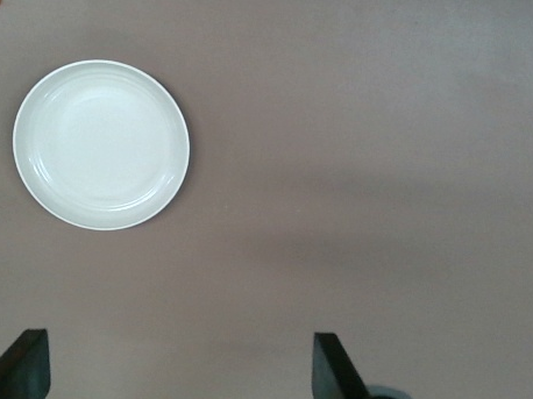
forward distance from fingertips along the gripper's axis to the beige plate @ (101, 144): 377 mm
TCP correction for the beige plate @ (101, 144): left by 119 mm and up by 57 mm
